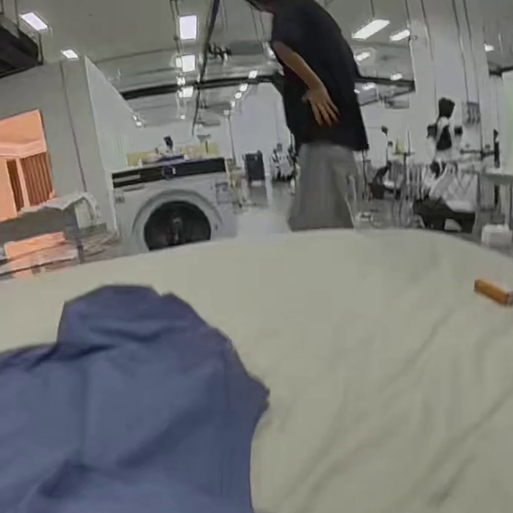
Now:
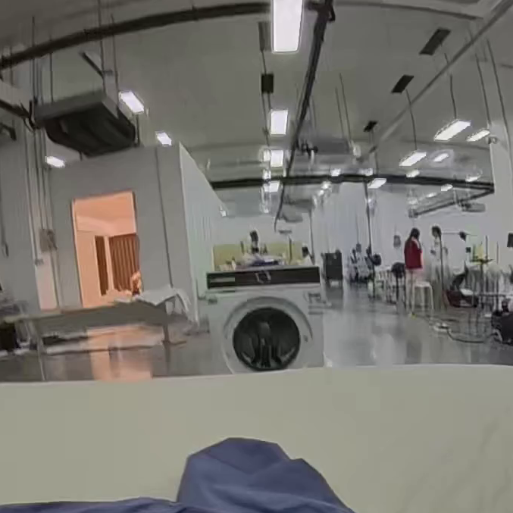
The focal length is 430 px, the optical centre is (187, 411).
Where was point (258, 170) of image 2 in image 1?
[170, 77]
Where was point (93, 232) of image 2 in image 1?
[3, 156]
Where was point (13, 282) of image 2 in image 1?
out of view
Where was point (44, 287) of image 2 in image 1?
out of view
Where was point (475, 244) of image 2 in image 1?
[397, 138]
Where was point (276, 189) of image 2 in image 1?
[190, 94]
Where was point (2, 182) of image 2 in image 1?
out of view
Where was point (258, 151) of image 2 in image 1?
[170, 58]
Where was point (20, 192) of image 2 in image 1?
out of view
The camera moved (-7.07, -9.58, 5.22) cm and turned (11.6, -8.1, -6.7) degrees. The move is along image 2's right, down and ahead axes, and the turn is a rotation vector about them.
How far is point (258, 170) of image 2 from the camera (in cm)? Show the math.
Same point in image 1: (170, 77)
Lens distortion: too large to triangulate
Depth by eye ≈ 786.8 cm
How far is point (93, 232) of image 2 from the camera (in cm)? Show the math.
Same point in image 1: (3, 156)
Lens distortion: too large to triangulate
Depth by eye ≈ 704.6 cm
